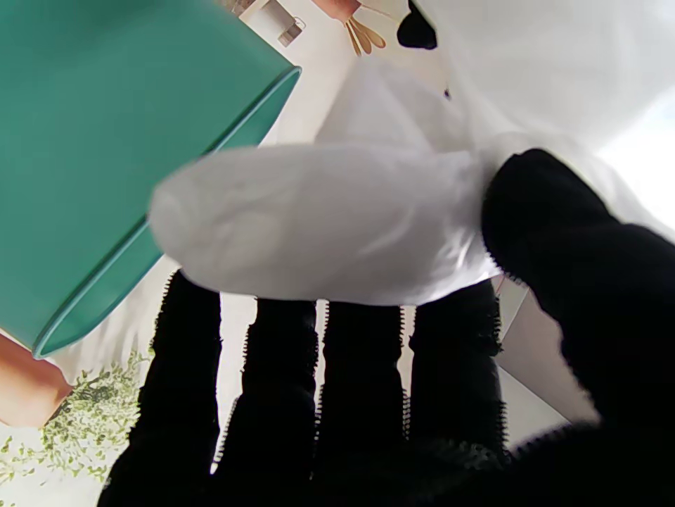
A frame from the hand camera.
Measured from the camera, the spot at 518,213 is 81 mm away.
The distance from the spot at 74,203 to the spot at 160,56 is 99 mm.
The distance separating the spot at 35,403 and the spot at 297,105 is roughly 554 mm.
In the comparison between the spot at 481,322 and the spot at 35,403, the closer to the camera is the spot at 481,322.
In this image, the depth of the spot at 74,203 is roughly 203 mm.
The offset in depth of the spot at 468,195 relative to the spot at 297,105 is -554 mm.
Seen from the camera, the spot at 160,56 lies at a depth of 229 mm.
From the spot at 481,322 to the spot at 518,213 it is 35 mm.
